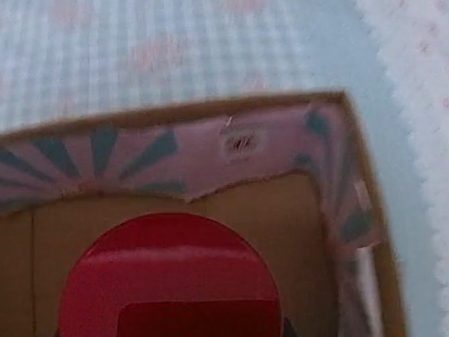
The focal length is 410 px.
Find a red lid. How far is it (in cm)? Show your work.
Position in the image: (170, 323)
Endpoints: (58, 323), (282, 323)
Span in pixels = 282 - 58 = 224 px
Physical span ≈ 5.1 cm
Distance = focal length × physical span / span in pixels = 410 × 5.1 / 224 = 9.3 cm
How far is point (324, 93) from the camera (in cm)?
19.2
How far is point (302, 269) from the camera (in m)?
0.259
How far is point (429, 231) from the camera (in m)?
0.258
